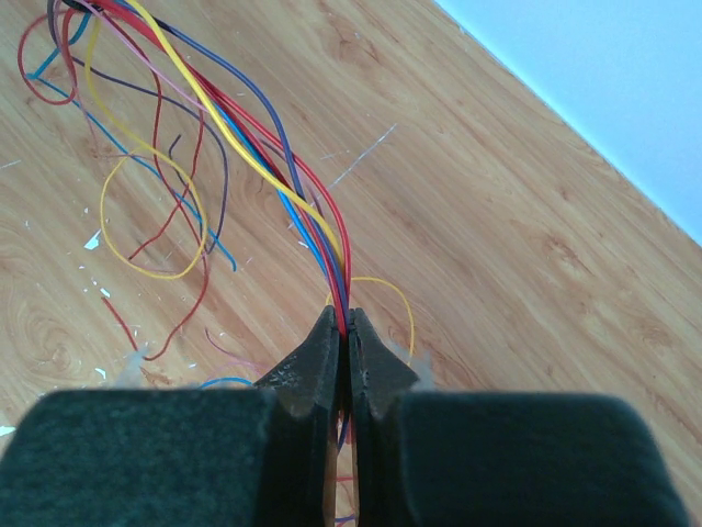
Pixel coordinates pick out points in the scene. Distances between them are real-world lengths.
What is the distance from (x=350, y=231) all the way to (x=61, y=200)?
22.9 cm

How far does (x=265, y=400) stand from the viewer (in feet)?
0.112

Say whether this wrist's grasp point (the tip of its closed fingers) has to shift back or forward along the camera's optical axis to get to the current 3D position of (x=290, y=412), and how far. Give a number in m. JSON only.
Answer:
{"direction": "back", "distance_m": 0.111}

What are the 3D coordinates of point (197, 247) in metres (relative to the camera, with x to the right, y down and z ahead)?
(-0.118, -0.010, 0.337)

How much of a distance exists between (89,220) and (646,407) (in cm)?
49.3

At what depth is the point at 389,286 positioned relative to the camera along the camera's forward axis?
362 millimetres

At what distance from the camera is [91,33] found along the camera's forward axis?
39.1 centimetres

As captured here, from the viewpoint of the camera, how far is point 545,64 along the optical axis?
0.499m

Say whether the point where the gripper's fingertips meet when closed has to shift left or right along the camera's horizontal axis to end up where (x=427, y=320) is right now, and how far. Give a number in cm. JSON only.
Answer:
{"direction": "right", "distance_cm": 7.3}

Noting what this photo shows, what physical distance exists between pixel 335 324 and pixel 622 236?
44.1 centimetres

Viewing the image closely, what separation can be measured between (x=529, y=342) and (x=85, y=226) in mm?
375

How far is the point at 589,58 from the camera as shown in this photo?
46.2 centimetres

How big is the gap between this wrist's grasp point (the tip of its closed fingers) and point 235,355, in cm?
18.6

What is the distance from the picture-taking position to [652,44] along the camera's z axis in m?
0.417

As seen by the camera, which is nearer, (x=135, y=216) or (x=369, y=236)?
(x=135, y=216)

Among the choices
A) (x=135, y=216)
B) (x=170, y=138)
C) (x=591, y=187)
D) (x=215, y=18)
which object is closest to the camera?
(x=135, y=216)

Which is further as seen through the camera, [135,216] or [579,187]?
[579,187]

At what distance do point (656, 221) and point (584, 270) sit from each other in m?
0.133

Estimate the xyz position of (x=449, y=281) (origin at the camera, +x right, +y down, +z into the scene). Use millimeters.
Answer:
(89, 18, 377)

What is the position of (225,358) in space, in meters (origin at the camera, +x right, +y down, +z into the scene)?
(-0.089, 0.071, 0.309)

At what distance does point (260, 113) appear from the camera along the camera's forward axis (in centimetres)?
40.2

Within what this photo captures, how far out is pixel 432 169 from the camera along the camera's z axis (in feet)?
1.391

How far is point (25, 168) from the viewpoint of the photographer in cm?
32.9

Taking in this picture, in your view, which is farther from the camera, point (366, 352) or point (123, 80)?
point (123, 80)

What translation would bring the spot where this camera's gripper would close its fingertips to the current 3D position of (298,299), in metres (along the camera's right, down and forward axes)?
(-0.032, 0.011, 0.190)

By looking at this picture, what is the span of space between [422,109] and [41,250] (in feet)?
1.214

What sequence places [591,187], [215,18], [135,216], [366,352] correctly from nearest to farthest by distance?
[366,352], [135,216], [215,18], [591,187]
